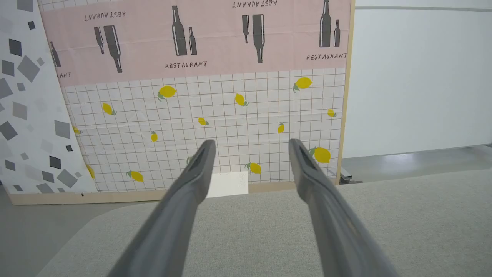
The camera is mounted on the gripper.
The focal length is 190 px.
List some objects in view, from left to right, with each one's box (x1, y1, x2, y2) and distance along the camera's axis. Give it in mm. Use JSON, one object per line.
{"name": "lemon print backdrop panel", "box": [63, 68, 345, 191], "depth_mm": 858}
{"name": "white board", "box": [206, 172, 248, 198], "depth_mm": 840}
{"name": "white board", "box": [343, 9, 492, 158], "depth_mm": 982}

